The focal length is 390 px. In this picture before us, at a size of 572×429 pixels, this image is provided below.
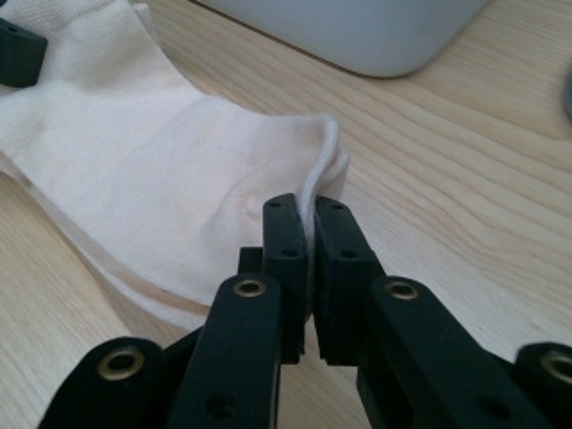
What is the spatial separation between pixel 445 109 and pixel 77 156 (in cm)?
15.4

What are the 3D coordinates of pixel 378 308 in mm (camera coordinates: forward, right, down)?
(67, 16, 16)

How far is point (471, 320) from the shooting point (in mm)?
123

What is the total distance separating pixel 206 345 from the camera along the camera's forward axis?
5.5 centimetres

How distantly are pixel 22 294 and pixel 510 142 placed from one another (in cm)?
19.4

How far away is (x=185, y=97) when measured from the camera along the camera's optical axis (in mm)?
174

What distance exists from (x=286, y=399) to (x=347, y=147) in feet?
0.32

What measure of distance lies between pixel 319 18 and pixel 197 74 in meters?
0.06

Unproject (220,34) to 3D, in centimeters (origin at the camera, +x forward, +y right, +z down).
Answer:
(20.5, -3.5, -9.6)

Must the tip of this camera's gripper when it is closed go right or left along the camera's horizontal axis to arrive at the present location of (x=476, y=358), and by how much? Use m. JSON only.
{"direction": "right", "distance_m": 0.022}

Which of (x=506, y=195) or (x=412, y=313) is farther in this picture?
(x=506, y=195)

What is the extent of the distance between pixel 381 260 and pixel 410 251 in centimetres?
1.1

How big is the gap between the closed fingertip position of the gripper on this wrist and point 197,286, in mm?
34

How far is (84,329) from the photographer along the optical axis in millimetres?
125

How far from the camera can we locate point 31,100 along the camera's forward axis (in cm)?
15.1

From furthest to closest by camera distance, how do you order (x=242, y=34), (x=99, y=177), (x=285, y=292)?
(x=242, y=34)
(x=99, y=177)
(x=285, y=292)

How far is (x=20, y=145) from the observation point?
0.467ft

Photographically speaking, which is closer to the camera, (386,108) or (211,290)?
(211,290)

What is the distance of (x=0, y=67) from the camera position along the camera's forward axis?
0.447ft

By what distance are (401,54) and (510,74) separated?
0.181ft

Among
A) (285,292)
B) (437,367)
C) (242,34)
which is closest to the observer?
(437,367)

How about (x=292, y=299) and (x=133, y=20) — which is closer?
(x=292, y=299)

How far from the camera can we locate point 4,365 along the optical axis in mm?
119

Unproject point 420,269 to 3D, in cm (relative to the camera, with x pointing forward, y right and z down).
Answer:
(13.2, 4.5, 1.8)

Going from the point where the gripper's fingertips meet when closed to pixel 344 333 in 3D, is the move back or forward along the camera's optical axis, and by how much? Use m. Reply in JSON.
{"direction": "back", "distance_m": 0.037}

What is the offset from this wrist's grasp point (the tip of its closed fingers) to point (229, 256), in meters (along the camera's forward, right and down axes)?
(0.006, -0.022, 0.006)

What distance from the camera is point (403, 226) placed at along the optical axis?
0.14 m
